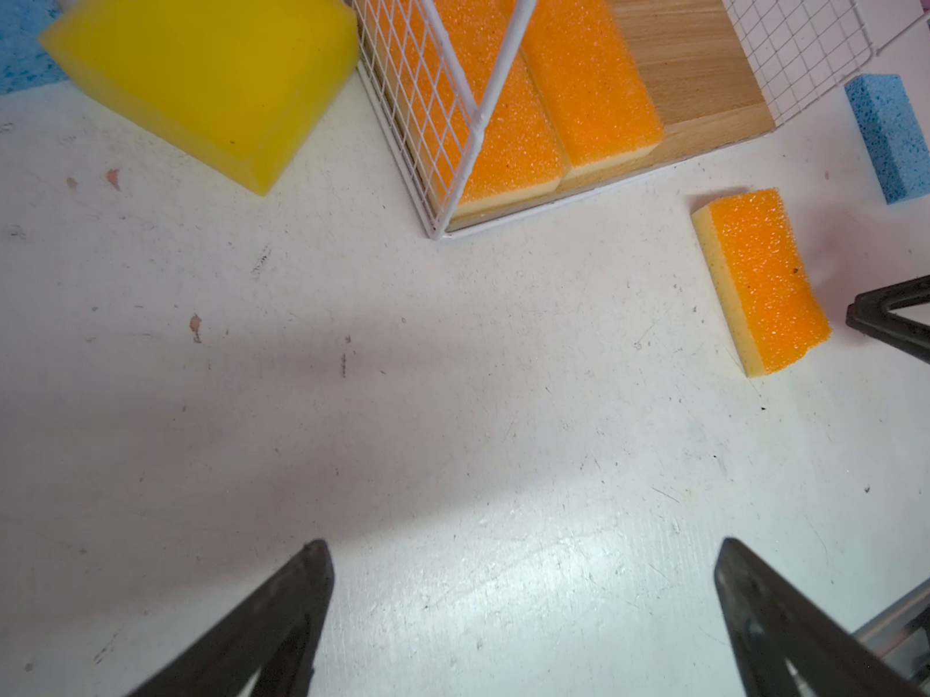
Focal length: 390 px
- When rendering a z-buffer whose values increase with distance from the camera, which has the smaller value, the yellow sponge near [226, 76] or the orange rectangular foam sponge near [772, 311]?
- The yellow sponge
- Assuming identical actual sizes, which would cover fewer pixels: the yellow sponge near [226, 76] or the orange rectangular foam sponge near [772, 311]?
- The orange rectangular foam sponge
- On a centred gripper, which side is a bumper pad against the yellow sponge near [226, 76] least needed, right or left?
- Right
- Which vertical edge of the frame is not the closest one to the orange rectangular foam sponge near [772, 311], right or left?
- Left
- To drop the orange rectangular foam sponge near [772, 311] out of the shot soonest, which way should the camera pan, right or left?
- Left
